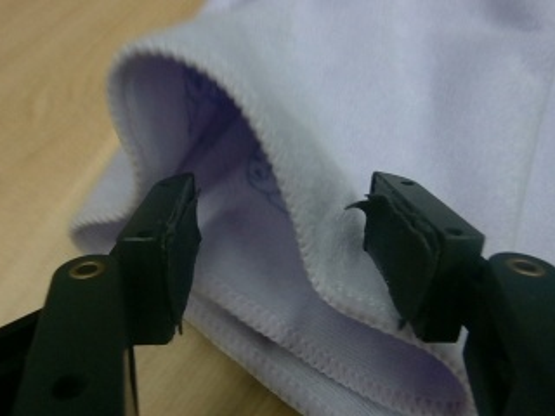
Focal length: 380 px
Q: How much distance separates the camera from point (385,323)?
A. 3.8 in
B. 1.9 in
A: A
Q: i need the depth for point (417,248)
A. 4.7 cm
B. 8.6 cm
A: B
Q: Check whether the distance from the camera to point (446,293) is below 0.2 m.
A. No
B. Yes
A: B
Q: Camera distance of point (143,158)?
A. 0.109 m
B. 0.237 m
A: A
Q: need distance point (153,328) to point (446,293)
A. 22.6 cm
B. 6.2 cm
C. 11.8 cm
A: B
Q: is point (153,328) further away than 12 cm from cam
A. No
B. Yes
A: A
